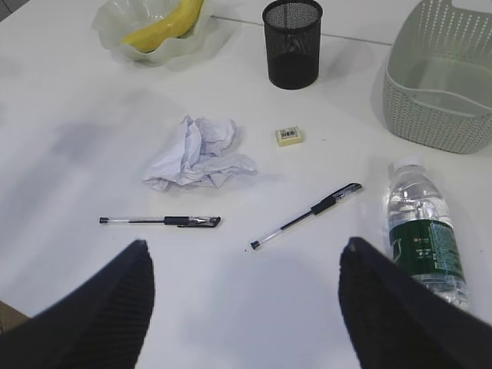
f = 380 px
**Question:** Relative to my fingertips, how far to the side is the bottle near [423, 240]? I need it in cm. Return JSON. Count right as positive.
**Answer:** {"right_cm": 16.9}

**Question:** how far the small eraser near [287, 136] from gripper fingers
I need it in cm. Return JSON.
**Answer:** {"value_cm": 40.0}

**Question:** what's the forward distance to the bottle near [423, 240] from the fingertips along the approach axis
I need it in cm. Return JSON.
**Answer:** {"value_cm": 18.9}

**Question:** Does the paper near [194, 161] lie on the left-hand or right-hand side of the gripper? Return JSON.
**Answer:** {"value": "left"}

**Question:** How much reach is still needed along the approach axis to get level with the paper near [194, 161]? I need it in cm. Return JSON.
**Answer:** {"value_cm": 31.7}

